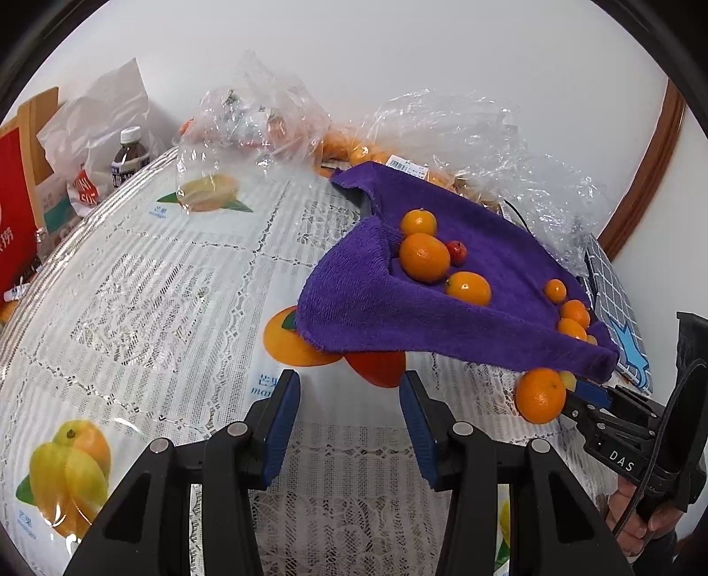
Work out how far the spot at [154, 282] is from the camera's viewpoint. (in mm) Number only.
135
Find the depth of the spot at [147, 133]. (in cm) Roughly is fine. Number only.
27
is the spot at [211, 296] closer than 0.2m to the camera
Yes.
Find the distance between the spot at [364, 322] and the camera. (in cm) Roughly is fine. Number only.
15
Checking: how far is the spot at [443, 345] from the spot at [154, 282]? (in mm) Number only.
186
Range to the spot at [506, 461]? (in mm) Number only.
62
